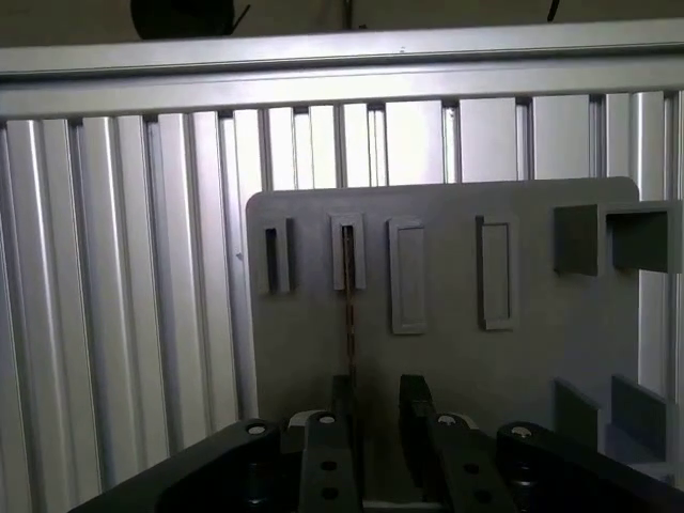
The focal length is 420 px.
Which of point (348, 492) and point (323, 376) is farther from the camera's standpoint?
point (323, 376)

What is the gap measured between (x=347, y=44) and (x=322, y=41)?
0.013 metres

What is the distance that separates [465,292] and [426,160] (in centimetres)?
7.2

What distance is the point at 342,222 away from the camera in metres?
0.199

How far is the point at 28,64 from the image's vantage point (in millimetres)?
217

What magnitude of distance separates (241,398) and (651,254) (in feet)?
0.720

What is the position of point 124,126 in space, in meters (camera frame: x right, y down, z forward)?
(-0.115, -0.071, 0.222)

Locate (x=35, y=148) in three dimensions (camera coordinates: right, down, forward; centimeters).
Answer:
(-16.3, -6.0, 22.2)

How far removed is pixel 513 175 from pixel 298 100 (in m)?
0.121

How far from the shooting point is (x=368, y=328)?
0.222 meters

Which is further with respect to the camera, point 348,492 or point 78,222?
point 78,222

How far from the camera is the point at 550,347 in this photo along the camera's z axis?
0.225m

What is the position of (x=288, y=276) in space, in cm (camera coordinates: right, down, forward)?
(-2.7, 0.7, 20.6)

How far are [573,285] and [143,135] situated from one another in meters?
0.242

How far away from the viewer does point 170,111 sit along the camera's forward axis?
8.76 inches

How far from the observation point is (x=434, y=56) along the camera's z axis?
220 mm

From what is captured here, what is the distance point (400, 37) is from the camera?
0.219 metres

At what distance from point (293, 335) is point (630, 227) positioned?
0.585 feet

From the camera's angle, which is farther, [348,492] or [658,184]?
[658,184]

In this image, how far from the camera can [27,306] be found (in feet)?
0.746

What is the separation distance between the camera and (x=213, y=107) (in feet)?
0.727
